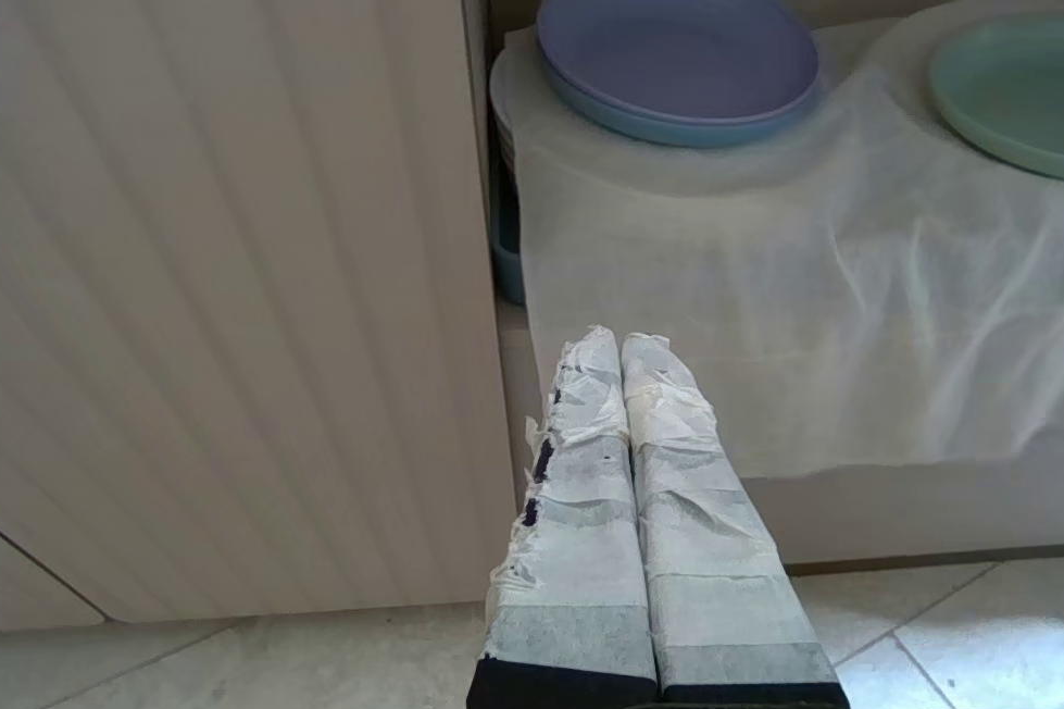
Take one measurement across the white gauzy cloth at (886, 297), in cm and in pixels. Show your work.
Actual span ≈ 32.1 cm
Opposite edges: (876, 43), (894, 463)
Span in pixels = √((894 − 876)² + (463 − 43)²) = 420 px
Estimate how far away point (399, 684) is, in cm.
71.2
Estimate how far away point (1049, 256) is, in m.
0.433
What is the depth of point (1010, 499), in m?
0.657
